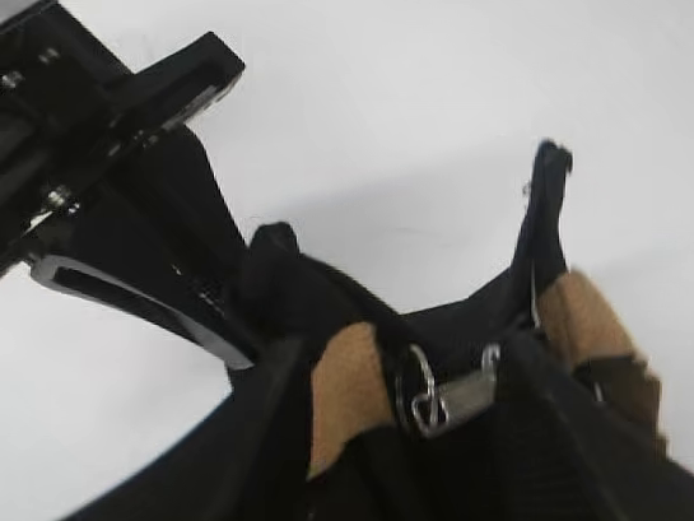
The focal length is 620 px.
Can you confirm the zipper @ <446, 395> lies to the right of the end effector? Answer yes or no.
Yes

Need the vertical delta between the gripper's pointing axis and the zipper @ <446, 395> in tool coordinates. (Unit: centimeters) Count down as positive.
+1.9

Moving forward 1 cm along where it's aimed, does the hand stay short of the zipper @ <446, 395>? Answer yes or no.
Yes

